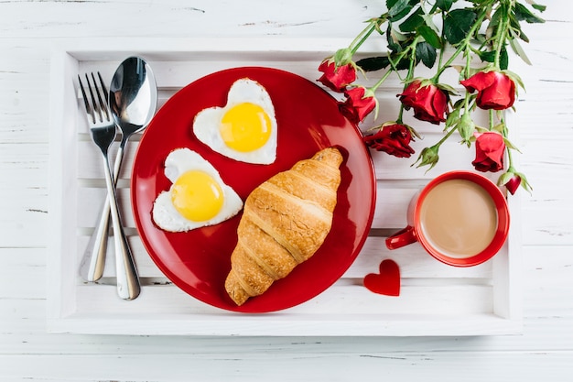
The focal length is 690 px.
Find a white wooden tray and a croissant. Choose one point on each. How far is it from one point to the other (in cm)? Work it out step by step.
White wooden tray: at (318, 316), depth ≈ 73.6 cm
Croissant: at (284, 224), depth ≈ 69.2 cm
Gap across the image ≈ 10.6 cm
Depth gap = 73.6 - 69.2 = 4.4 cm
Straight-line distance = √(gap across the image² + depth gap²) = √(10.6² + 4.4²) = 11.5 cm
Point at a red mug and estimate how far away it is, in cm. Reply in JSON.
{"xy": [457, 219], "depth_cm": 69.8}
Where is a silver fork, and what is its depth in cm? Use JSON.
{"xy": [103, 142], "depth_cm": 74.3}
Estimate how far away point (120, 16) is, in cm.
77.7
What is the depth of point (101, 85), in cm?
75.4
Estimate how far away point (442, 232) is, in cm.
69.5
